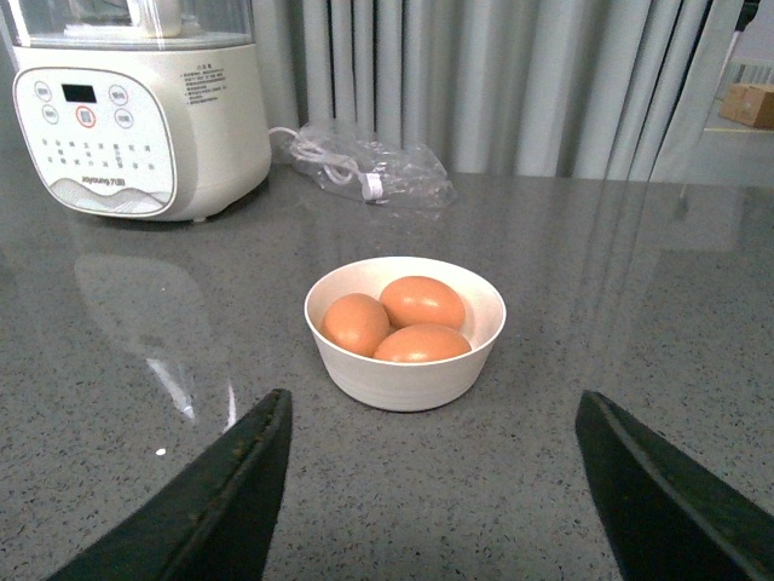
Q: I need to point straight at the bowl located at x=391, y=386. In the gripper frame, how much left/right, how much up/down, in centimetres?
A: Move the gripper 0.7 centimetres left and 9.6 centimetres down.
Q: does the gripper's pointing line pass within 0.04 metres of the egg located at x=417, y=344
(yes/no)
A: No
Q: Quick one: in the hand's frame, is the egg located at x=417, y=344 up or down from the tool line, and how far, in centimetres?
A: The up/down offset of the egg located at x=417, y=344 from the tool axis, in the gripper frame, is 8.0 centimetres down.
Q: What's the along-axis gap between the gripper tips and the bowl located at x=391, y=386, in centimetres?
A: The bowl located at x=391, y=386: 11.8 centimetres.
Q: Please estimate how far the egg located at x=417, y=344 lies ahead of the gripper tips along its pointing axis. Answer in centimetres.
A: The egg located at x=417, y=344: 13.3 centimetres.
